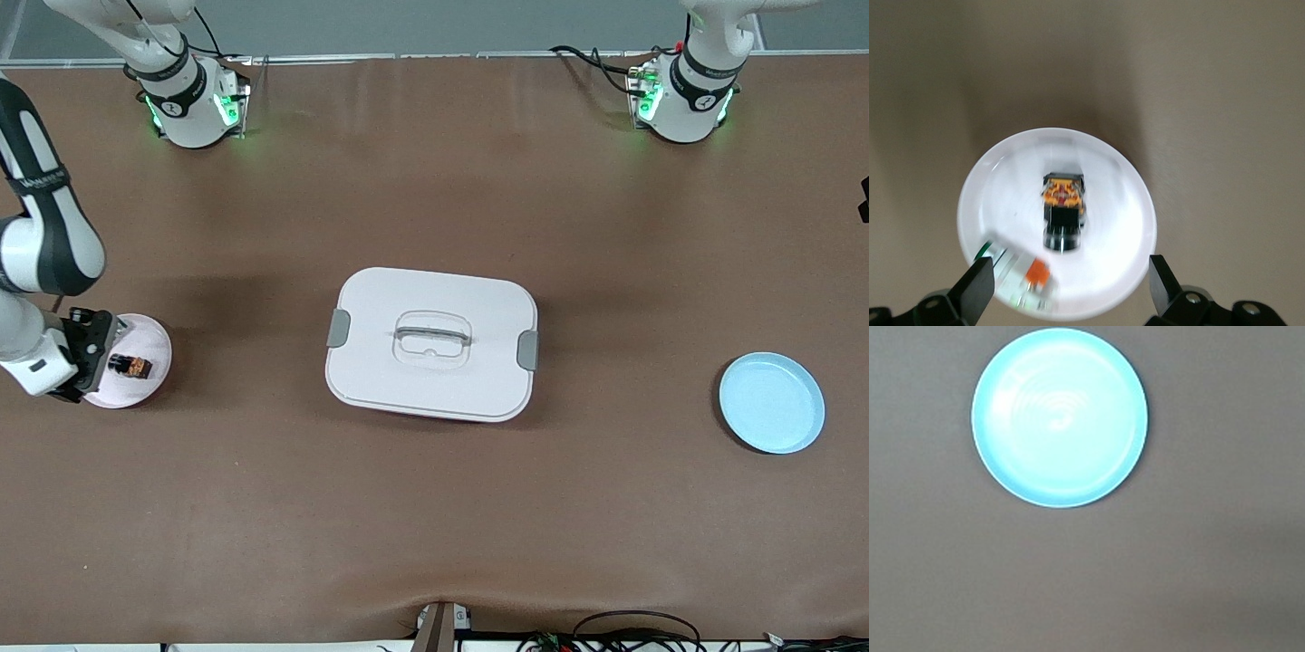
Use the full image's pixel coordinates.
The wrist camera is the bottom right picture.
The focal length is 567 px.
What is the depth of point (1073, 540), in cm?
63.0
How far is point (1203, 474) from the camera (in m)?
0.612
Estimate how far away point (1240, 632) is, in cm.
63.9
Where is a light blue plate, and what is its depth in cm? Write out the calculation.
Location: (1060, 416)
Opposite edges: (1059, 328), (1059, 507)
Size in the image = 507 - 328 = 179 px
Physical size ≈ 18.5 cm
Distance = focal length * physical size / size in the image = 567 * 18.5 / 179 = 58.6 cm
